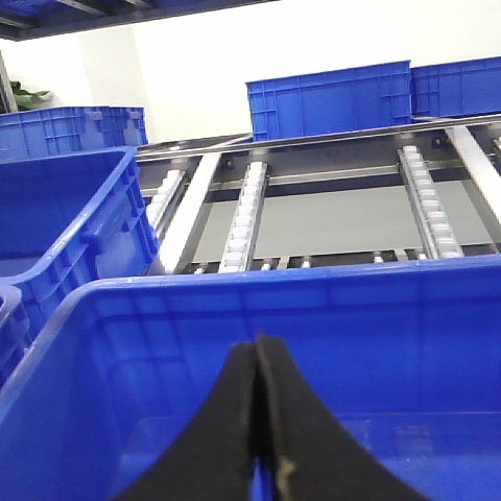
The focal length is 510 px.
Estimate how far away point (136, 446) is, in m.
0.482
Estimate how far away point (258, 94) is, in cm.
141.9
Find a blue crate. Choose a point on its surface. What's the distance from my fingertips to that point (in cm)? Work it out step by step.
Where the fingertips would meet: at (260, 379), depth ≈ 11.7 cm
Blue crate: at (370, 96), depth ≈ 138.0 cm
Forward = object depth - fingertip depth = 138.0 - 11.7 = 126.3 cm
Right of the fingertips ≈ 32.6 cm
Down from the fingertips ≈ -41.2 cm
Straight-line distance = √(forward² + right² + down²) = √(126.3² + 32.6² + (-41.2)²) = 136.8 cm
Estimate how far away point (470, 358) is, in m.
0.424
